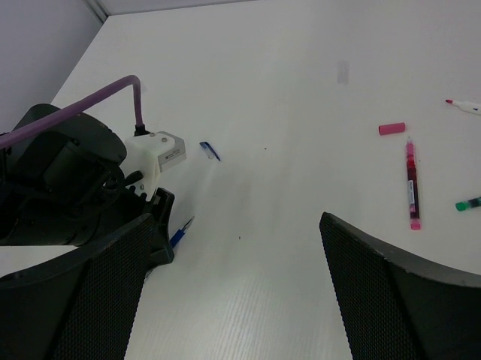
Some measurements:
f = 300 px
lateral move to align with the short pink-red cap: 204 millimetres right
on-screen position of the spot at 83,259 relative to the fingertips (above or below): below
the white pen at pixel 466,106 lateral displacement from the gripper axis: 293 millimetres right
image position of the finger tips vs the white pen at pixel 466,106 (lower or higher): lower
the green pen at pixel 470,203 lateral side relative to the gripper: right
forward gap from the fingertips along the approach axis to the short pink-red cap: 219 millimetres
